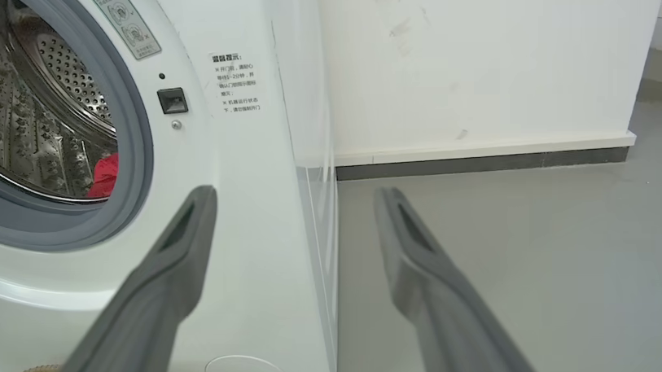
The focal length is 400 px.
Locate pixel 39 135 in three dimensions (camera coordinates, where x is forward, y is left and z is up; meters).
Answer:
(0.682, 0.540, 0.094)

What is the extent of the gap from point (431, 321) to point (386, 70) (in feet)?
2.910

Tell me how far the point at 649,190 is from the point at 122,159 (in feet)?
3.439

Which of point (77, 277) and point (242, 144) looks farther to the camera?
point (77, 277)

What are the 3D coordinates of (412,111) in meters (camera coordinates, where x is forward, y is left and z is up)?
(0.967, -0.189, 0.178)

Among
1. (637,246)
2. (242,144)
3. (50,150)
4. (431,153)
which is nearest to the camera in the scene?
(242,144)

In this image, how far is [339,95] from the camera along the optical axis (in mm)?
955

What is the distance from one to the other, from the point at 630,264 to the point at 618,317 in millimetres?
134

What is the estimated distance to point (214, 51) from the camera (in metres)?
0.291

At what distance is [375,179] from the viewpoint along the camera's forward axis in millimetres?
1083

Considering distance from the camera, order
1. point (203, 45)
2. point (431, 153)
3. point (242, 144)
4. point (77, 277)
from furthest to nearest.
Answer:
point (431, 153), point (77, 277), point (242, 144), point (203, 45)

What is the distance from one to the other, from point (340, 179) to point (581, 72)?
59.0 centimetres

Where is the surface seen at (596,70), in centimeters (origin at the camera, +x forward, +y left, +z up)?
(89.4, -56.2, 24.7)

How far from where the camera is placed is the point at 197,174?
14.86 inches

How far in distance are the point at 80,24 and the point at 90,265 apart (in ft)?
0.969

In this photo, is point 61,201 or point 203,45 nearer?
point 203,45

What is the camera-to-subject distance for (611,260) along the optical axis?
776 mm

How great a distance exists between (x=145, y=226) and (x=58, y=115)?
50.8 centimetres

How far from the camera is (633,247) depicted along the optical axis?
793 mm

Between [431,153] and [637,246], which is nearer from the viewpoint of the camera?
[637,246]

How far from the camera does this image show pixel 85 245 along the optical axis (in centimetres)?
43.9

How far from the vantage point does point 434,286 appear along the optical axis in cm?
8.5

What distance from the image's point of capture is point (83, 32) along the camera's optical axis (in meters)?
0.302
